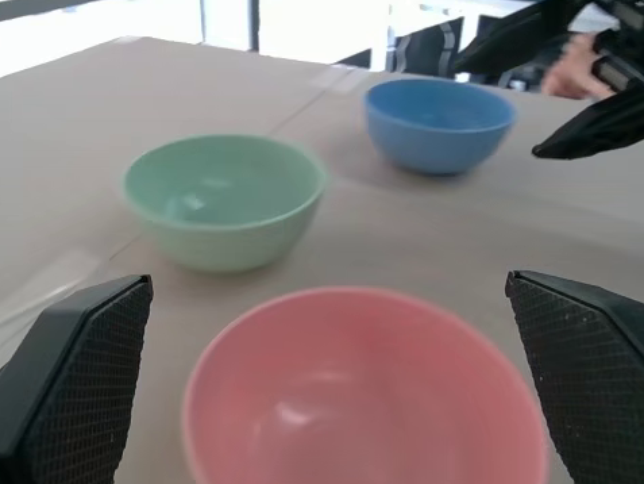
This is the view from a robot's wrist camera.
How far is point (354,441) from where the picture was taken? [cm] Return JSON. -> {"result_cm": 24.4}
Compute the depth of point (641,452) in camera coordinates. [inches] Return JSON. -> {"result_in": 2.7}
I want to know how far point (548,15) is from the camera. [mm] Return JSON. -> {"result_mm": 305}
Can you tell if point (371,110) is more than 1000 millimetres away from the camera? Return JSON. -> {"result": false}
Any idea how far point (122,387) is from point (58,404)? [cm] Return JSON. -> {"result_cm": 2.3}
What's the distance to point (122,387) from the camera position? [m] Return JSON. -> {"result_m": 0.084}
